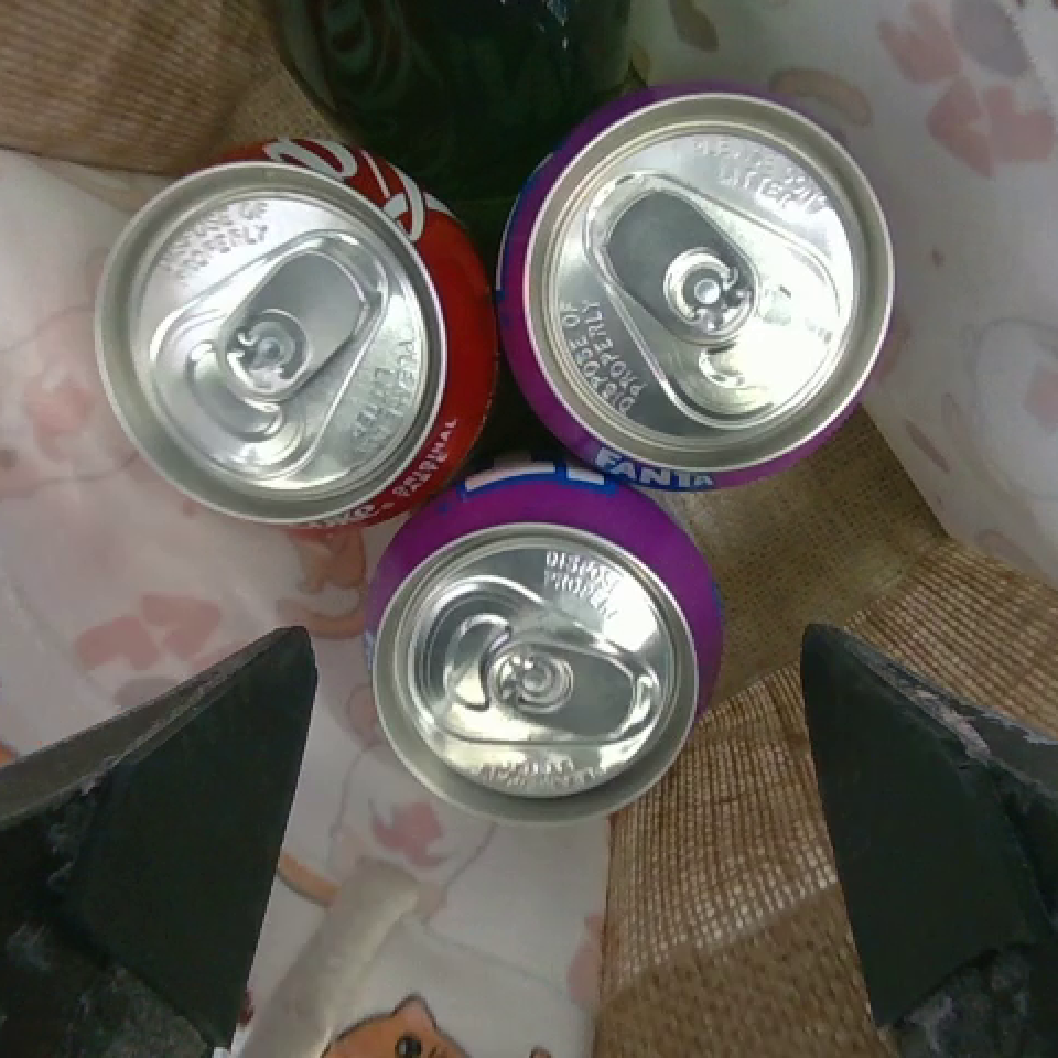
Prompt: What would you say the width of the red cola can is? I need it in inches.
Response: 2.4 in wide.

